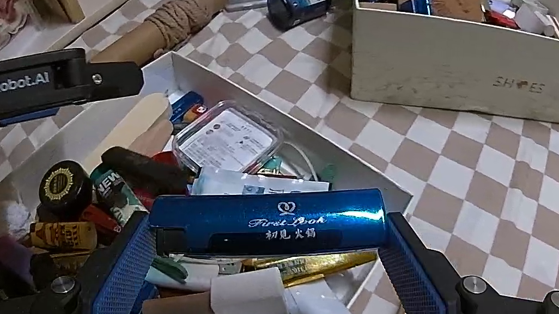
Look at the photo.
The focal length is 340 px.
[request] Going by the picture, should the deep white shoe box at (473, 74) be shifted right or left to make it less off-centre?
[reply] left
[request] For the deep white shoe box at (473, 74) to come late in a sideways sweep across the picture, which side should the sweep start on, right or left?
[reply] left
